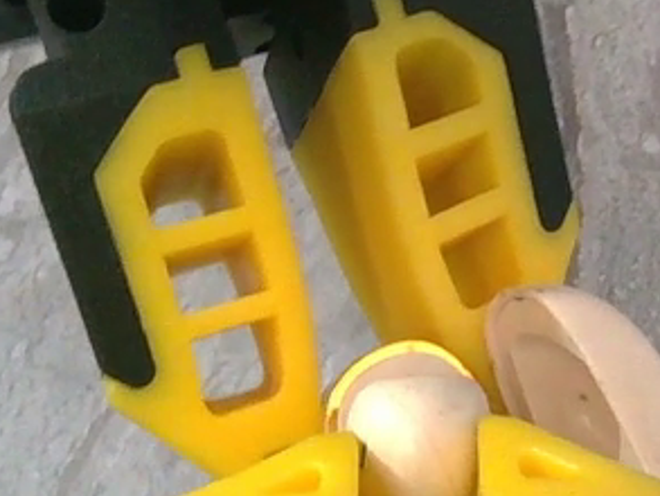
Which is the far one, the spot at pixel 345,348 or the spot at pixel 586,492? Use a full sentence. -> Of the spot at pixel 345,348 and the spot at pixel 586,492, the camera is farther from the spot at pixel 345,348.
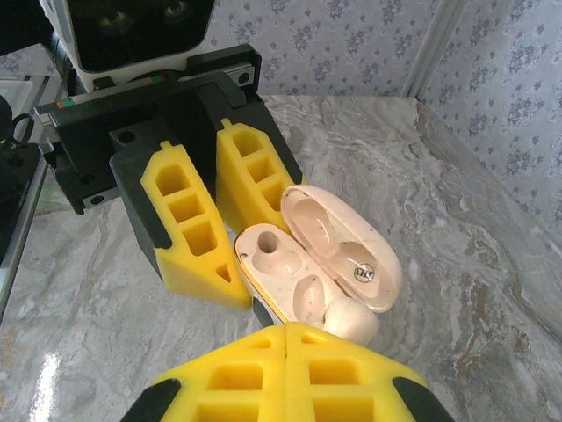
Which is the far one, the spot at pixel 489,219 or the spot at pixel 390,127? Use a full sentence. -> Of the spot at pixel 489,219 and the spot at pixel 390,127, the camera is farther from the spot at pixel 390,127.
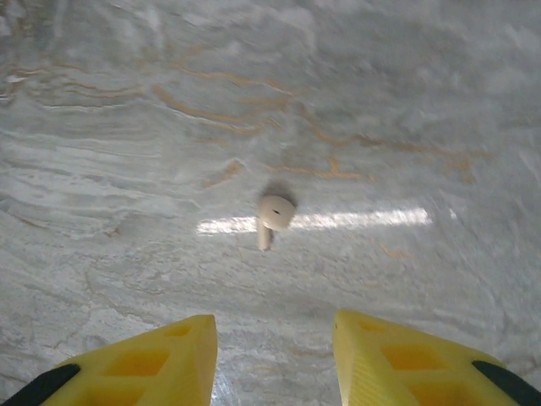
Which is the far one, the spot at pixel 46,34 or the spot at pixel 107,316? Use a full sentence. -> Of the spot at pixel 46,34 and the spot at pixel 107,316, the camera is farther from the spot at pixel 107,316.
